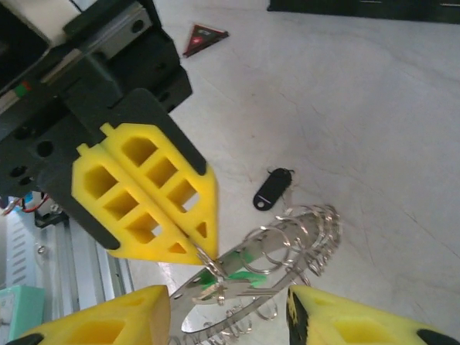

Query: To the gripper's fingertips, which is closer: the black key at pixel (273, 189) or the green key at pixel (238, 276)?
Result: the green key
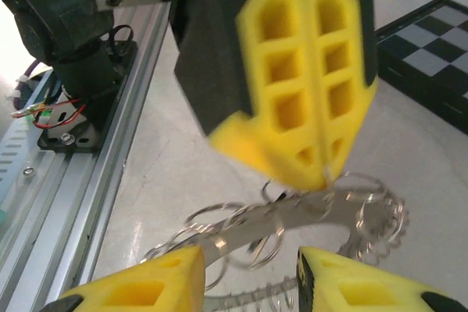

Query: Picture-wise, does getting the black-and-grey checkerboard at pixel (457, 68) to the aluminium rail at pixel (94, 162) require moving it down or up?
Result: down
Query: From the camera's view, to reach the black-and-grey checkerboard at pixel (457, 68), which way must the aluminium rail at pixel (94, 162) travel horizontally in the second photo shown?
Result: right
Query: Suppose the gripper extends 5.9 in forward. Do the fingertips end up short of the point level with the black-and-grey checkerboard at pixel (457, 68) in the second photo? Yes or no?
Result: yes
